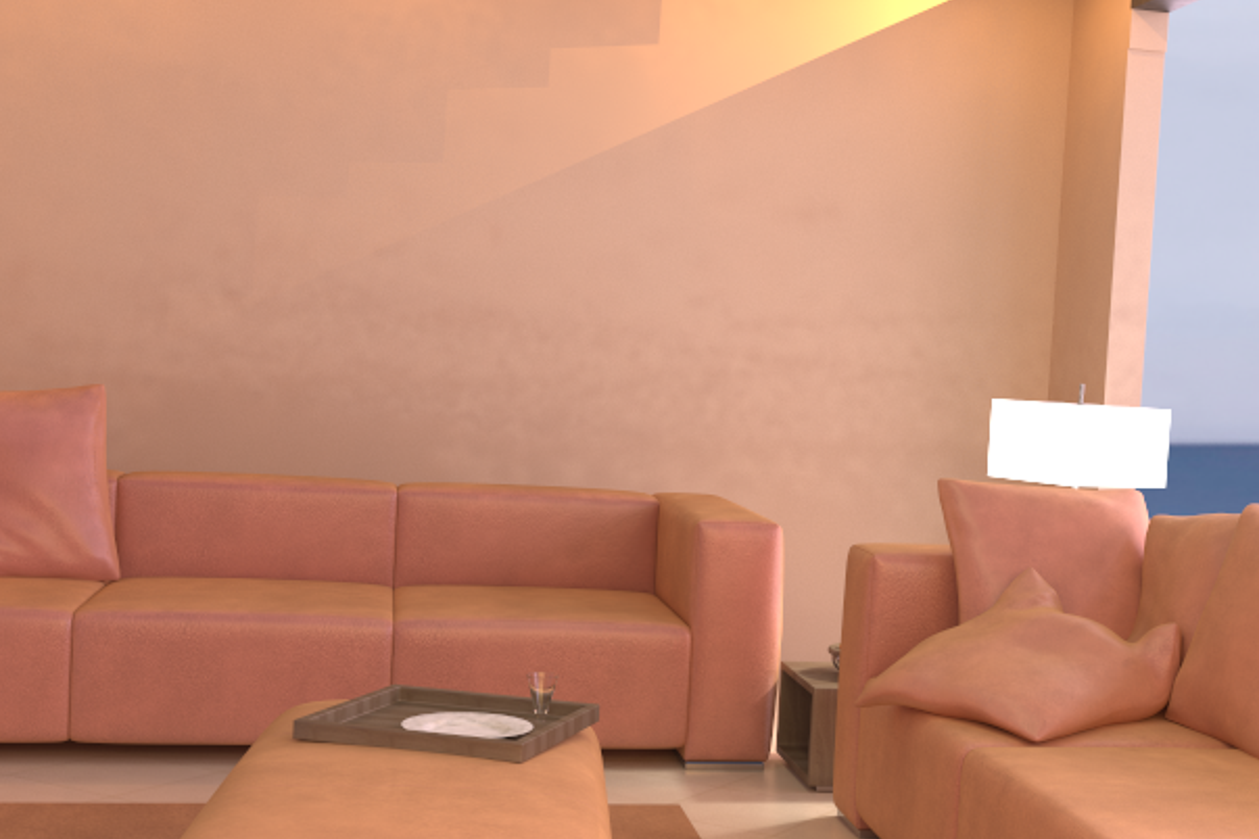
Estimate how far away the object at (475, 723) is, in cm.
342.6
